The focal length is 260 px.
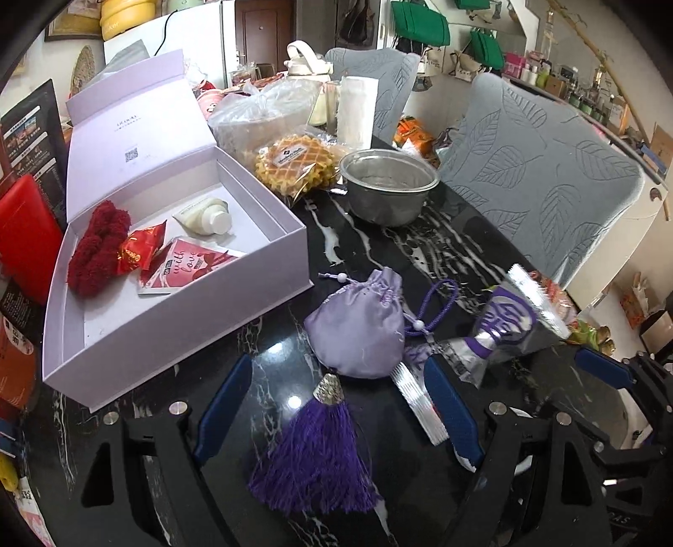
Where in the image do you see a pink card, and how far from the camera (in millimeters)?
[185, 265], 192 millimeters

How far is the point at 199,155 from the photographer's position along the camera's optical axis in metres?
0.257

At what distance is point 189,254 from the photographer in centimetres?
20.0

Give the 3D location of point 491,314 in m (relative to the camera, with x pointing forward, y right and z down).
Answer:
(0.131, 0.092, 0.017)

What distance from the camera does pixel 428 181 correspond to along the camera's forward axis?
0.228 meters

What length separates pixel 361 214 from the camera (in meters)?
0.240

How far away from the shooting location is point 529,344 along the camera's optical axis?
12.2cm

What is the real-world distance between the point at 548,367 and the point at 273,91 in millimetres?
437

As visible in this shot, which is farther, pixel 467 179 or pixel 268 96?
pixel 467 179

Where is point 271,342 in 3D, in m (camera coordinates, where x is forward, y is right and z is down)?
(0.171, -0.044, 0.040)

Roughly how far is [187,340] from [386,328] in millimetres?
129

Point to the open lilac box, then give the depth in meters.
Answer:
(177,303), 0.127 meters

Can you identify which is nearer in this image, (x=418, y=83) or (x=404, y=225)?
(x=404, y=225)

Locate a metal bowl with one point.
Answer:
(389, 185)

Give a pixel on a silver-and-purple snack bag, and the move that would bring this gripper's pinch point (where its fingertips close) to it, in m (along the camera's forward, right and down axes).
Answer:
(505, 333), offset (-0.013, 0.093, -0.008)

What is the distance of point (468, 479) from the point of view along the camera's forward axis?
11.0cm

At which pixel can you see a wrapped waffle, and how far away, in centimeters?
[299,162], 25.0 centimeters

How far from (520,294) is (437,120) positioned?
2.253 meters

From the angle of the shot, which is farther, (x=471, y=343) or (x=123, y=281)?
(x=123, y=281)

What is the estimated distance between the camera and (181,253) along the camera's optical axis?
20.0 cm

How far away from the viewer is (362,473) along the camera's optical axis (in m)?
0.117

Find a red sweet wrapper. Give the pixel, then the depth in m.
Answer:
[141, 253], 0.182 m

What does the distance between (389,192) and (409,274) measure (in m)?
0.071
